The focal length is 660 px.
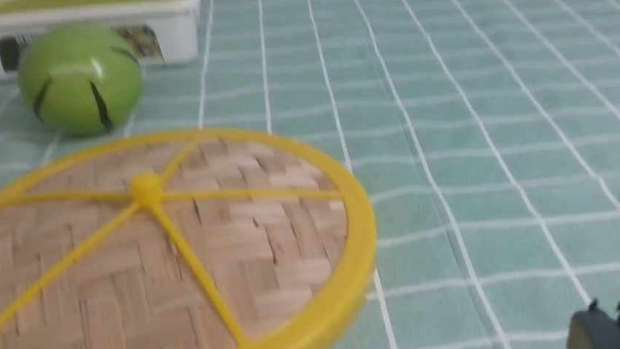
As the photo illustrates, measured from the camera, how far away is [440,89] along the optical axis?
1.641ft

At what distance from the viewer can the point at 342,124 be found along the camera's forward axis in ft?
1.528

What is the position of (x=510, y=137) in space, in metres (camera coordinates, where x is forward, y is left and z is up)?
(0.433, -0.132, 0.024)

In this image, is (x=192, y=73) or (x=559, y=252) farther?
(x=192, y=73)

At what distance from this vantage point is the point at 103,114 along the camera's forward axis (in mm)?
454

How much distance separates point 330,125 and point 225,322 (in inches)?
8.46

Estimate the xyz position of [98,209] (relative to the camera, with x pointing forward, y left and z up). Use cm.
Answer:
(34.1, 10.5, -1.7)

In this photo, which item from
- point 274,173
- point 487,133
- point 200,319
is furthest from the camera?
point 487,133

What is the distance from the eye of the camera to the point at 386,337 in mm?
295

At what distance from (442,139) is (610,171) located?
10.5 cm

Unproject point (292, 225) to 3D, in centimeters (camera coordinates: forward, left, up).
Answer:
(33.1, 0.9, -2.6)

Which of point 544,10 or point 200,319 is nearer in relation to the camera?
point 200,319

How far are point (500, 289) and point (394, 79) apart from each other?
245 millimetres

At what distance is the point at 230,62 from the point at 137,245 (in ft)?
0.947

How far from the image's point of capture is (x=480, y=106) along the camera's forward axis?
0.475 metres

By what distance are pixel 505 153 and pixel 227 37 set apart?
12.01 inches

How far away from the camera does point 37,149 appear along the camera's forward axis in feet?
1.530

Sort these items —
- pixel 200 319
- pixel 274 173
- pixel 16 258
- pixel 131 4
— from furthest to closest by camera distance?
pixel 131 4, pixel 274 173, pixel 16 258, pixel 200 319

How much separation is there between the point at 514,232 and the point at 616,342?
0.265m

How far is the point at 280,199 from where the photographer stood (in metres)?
0.350

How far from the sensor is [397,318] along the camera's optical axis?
11.96 inches

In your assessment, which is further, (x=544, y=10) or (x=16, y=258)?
(x=544, y=10)

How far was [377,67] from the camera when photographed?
543 mm
